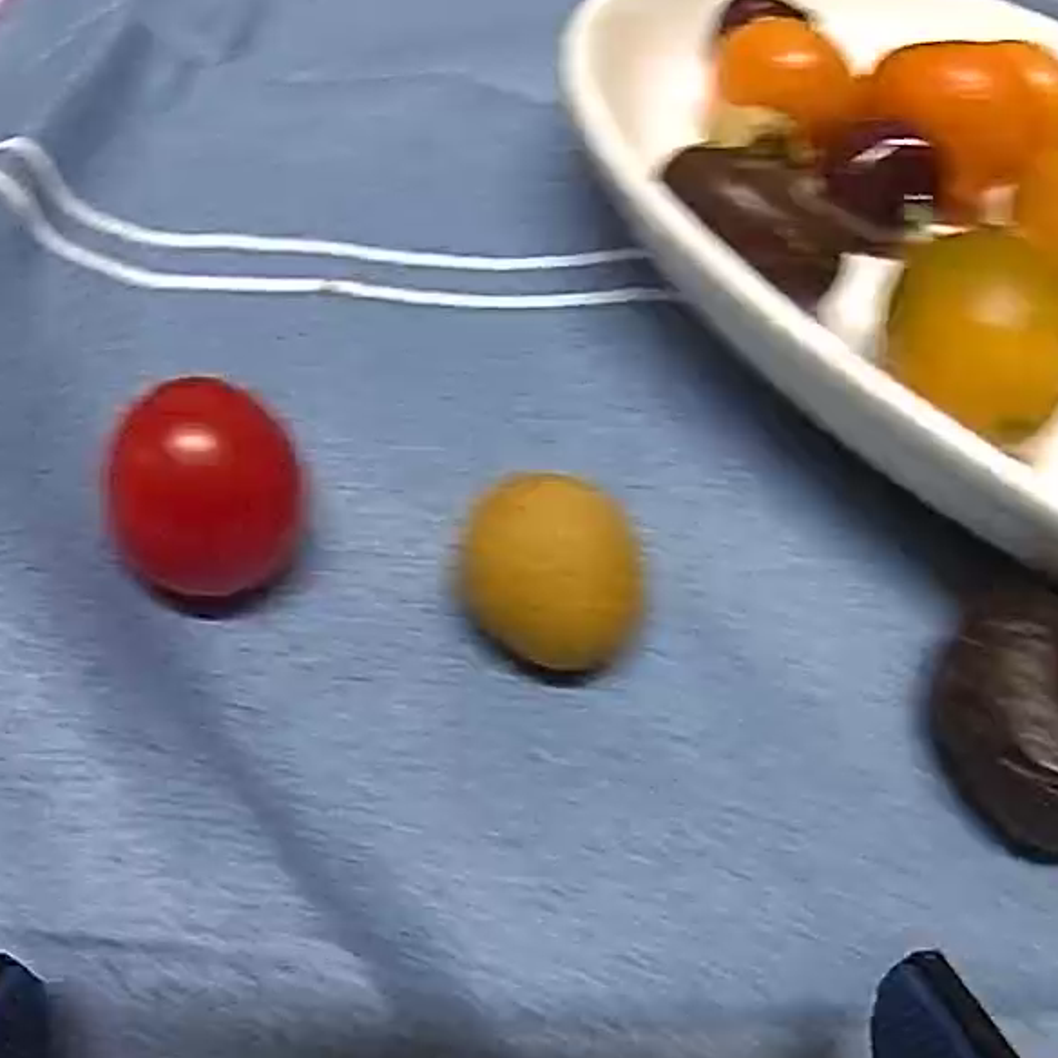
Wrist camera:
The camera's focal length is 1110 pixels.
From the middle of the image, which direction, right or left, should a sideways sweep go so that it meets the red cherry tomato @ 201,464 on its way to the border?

left

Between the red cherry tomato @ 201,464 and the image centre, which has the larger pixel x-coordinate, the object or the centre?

the centre

